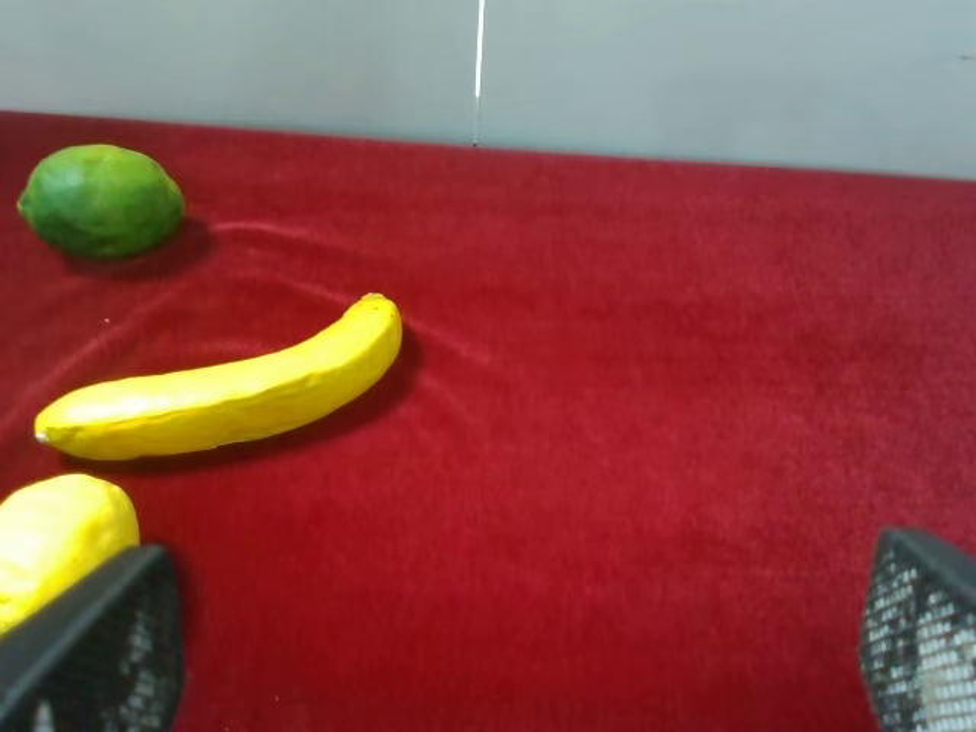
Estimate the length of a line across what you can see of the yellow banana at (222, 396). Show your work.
Real size ≈ 17.4 cm
Edge pixels: (61, 449), (400, 339)
Apparent size = sqrt((400 - 61)^2 + (449 - 339)^2) = 356 px
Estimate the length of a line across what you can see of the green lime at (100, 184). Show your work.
Real size ≈ 6.3 cm
Edge pixels: (100, 145), (100, 256)
Apparent size = 256 - 145 = 111 px
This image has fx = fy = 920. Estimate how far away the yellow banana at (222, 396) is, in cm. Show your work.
Depth = focal length * real size / apparent size = 920 * 17.4 / 356 = 45.0 cm
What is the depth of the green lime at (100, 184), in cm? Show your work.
Depth = focal length * real size / apparent size = 920 * 6.3 / 111 = 52.2 cm
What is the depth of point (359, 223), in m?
0.596
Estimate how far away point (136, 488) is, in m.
0.445
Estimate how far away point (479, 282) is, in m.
0.562
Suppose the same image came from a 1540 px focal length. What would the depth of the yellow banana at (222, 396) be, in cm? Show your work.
Depth = focal length * real size / apparent size = 1540 * 17.4 / 356 = 75.3 cm
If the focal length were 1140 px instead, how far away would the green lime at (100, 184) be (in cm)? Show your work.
Depth = focal length * real size / apparent size = 1140 * 6.3 / 111 = 64.7 cm
